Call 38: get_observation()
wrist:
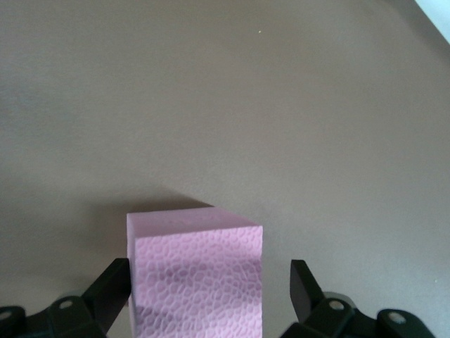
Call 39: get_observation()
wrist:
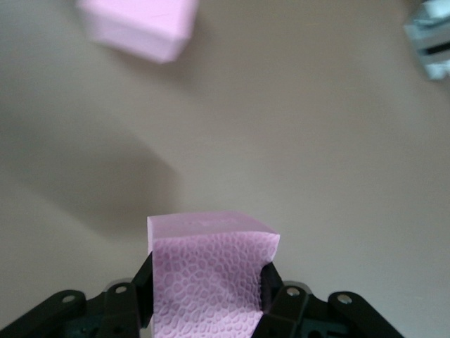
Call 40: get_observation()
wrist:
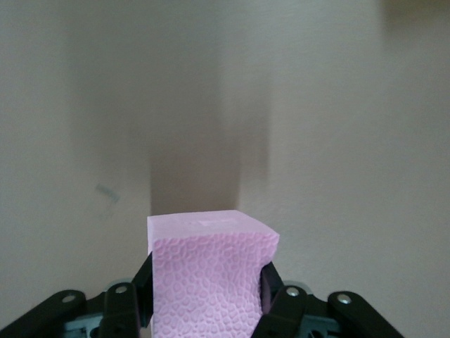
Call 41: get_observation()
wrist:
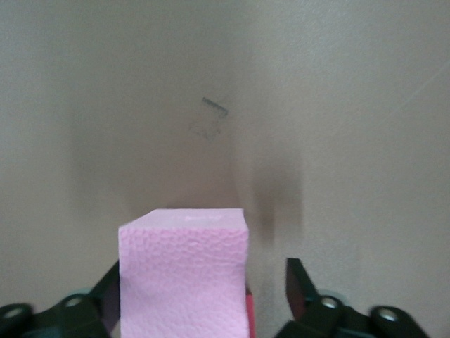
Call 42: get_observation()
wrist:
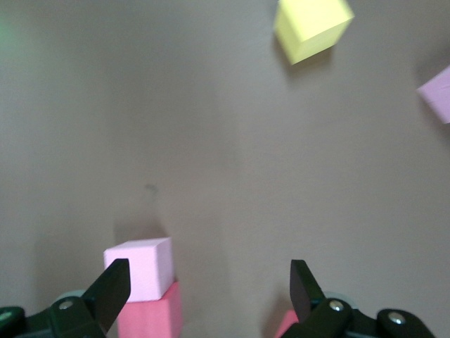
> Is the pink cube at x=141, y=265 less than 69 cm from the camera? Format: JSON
{"value": true}
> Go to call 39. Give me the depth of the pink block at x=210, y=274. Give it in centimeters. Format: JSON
{"value_cm": 13.0}
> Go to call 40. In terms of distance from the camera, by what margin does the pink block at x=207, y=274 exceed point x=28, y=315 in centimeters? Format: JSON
{"value_cm": 3.7}
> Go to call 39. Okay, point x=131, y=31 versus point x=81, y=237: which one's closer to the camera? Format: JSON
{"value": "point x=131, y=31"}
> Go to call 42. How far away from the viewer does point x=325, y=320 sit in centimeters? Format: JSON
{"value_cm": 9.5}
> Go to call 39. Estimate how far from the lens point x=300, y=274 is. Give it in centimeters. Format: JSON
{"value_cm": 31.6}
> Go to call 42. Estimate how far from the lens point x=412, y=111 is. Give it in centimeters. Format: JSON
{"value_cm": 36.2}
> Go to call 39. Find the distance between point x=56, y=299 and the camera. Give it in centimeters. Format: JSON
{"value_cm": 10.4}
